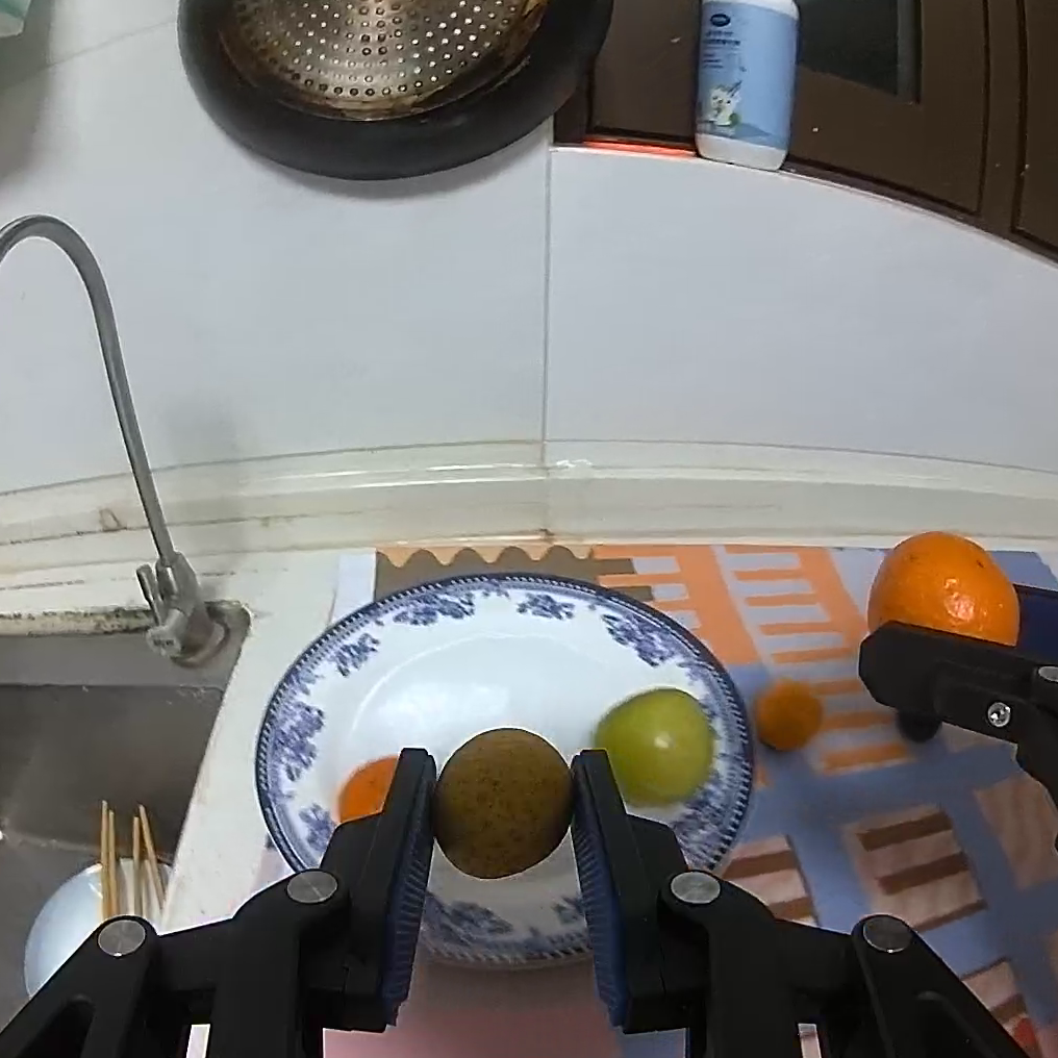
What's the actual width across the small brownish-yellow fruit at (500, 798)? 0.9 inches
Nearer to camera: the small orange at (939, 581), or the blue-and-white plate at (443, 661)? the small orange
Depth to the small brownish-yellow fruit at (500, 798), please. 4.2 inches
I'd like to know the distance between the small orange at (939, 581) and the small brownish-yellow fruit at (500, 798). 4.2 inches
